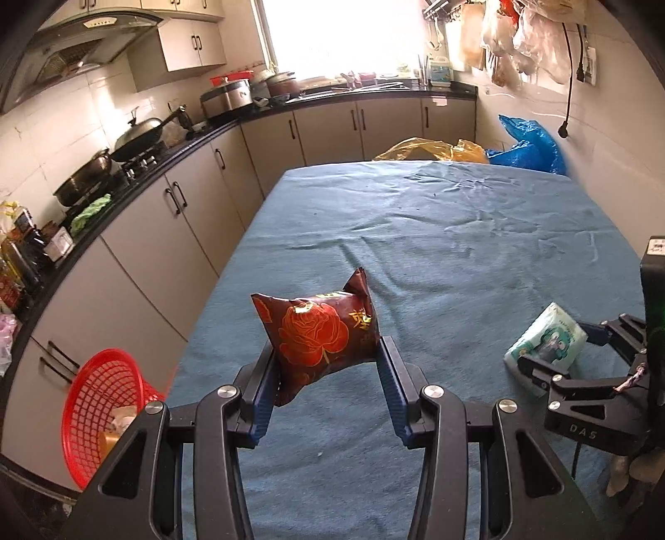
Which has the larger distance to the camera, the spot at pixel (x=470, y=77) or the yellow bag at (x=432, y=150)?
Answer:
the spot at pixel (x=470, y=77)
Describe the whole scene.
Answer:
This is a kitchen with pale cabinets and a dark countertop that curves around a large covered table. Pots and pans sit on the counter and stove, and light comes in through a window at the back. In the foreground, a gripper is holding a packet, and another gripper is at the right.
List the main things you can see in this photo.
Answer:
There is a table with a blue cover, a dark red packet, a white and green packet, black grippers, a red basket, pots and pans, cabinets, a range hood and plastic bags.
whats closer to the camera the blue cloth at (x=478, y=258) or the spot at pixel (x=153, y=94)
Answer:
the blue cloth at (x=478, y=258)
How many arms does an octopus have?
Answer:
Eight arms.
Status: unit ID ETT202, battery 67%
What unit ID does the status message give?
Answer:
The unit ID is ETT202.
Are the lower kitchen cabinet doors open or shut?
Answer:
They are shut.
